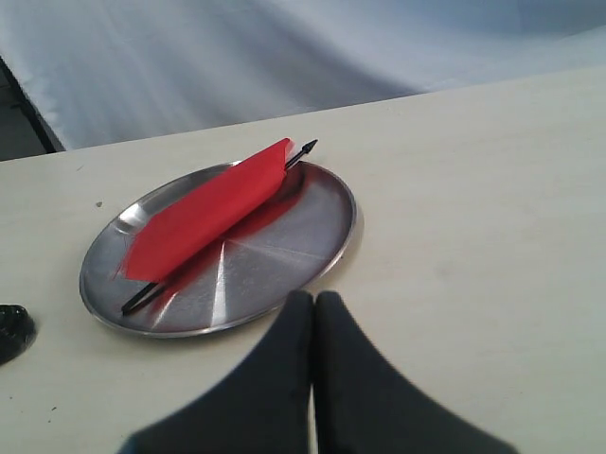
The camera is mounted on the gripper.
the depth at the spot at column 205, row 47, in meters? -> 0.994 m from the camera.
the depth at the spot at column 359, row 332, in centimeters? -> It's 9.3 cm away.
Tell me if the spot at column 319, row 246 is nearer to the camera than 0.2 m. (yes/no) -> no
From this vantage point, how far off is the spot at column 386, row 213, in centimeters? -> About 44.9 cm.
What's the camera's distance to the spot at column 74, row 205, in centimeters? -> Its depth is about 58.5 cm.
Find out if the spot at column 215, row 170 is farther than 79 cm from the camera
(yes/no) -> no
